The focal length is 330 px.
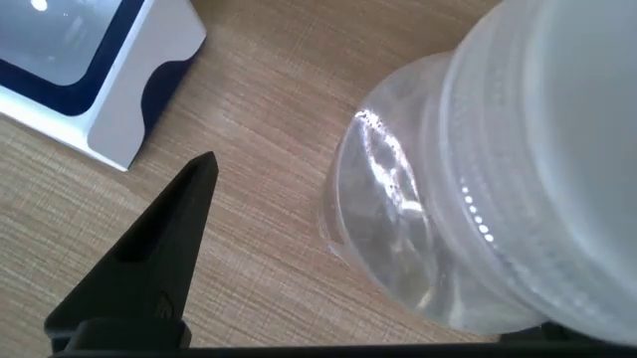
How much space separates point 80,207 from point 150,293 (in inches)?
7.10

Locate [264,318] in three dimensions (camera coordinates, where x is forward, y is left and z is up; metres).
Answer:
(0.203, 0.034, -0.088)

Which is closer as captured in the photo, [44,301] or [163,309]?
[163,309]

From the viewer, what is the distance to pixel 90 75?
166 mm

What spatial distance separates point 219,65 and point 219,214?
0.107 m

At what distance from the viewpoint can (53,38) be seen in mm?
171

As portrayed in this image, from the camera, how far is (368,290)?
210 millimetres

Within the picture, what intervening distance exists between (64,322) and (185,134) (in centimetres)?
17.2

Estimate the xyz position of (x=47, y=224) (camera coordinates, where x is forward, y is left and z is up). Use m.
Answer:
(0.206, 0.174, -0.029)

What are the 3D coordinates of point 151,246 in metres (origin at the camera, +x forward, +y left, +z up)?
(0.080, 0.041, -0.017)

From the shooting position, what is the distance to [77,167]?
0.701ft

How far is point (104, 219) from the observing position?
0.679 feet

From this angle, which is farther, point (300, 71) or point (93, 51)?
point (300, 71)

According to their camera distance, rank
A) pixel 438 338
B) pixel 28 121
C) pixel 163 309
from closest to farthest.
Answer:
1. pixel 163 309
2. pixel 28 121
3. pixel 438 338

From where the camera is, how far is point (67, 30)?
173 millimetres

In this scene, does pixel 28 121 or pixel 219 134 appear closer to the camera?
pixel 28 121

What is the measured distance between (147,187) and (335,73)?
0.153 meters

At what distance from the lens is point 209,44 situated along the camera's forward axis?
0.233m

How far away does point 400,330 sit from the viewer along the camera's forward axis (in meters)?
0.208

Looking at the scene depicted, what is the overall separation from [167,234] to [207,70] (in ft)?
0.578

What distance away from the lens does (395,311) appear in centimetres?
21.0

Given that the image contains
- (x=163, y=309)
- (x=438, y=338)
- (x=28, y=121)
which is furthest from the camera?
(x=438, y=338)

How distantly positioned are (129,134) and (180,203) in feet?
0.422
